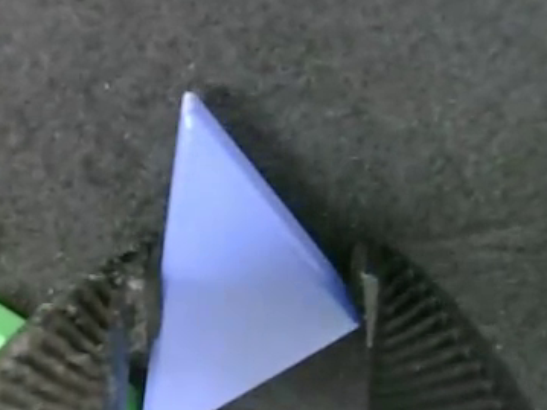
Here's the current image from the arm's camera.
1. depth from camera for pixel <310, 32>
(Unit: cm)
I'd estimate 10.1 centimeters.
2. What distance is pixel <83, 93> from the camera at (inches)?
It's roughly 4.1 inches from the lens.
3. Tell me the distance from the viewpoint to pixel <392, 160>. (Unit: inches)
Depth: 4.4 inches.
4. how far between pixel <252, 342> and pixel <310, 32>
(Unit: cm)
5.1 centimeters or so.
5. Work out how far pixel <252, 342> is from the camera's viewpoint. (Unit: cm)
It's about 11.5 centimeters away.
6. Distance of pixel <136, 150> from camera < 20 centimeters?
yes
